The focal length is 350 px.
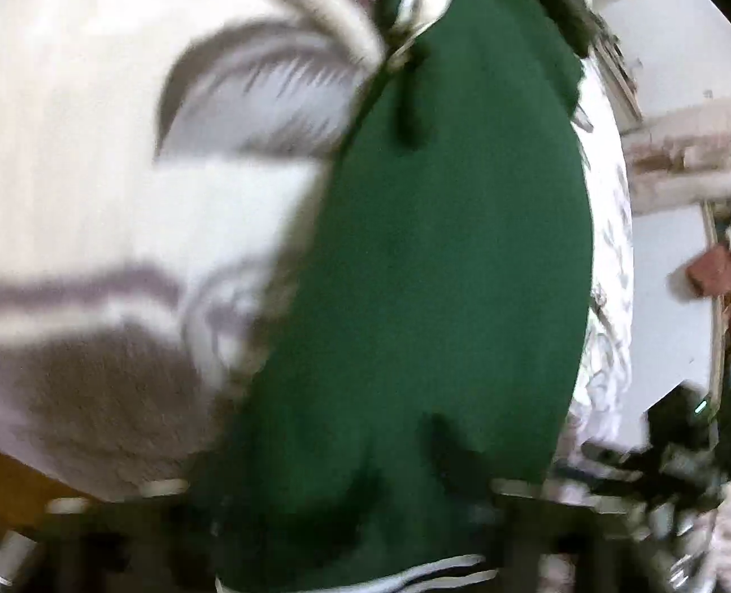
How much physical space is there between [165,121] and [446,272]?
187mm

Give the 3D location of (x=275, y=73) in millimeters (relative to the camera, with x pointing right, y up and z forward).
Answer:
(-58, 157, 199)

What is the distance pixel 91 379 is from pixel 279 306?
4.64 inches

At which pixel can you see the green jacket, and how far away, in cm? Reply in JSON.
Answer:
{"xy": [446, 284], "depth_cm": 18.5}

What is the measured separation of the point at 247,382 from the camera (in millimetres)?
182

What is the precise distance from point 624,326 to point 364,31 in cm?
55.3

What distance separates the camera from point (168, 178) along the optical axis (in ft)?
0.534

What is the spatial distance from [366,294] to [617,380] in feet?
1.684

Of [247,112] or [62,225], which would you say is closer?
[62,225]

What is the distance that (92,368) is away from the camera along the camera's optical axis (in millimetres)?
141

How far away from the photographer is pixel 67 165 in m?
0.134

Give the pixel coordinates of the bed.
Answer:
(22, 143)

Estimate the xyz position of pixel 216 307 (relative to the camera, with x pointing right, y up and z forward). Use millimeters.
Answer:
(-80, -5, 175)

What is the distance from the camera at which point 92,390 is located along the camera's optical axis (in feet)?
0.461

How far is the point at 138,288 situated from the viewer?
0.506ft

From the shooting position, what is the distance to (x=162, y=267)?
0.161 m

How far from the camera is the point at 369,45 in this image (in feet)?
0.778

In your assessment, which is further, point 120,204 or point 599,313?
point 599,313
